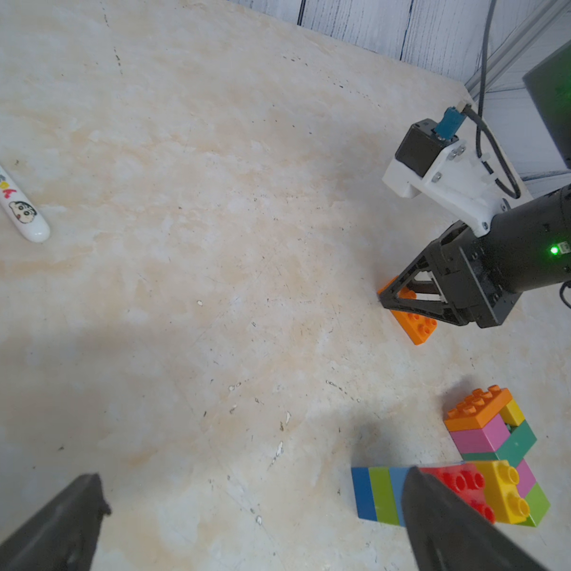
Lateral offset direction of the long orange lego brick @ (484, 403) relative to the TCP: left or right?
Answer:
right
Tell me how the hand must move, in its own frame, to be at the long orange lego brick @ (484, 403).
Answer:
right 21.1 cm / down 11.4 cm / forward 15.3 cm
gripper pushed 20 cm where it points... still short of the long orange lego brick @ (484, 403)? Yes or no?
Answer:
no
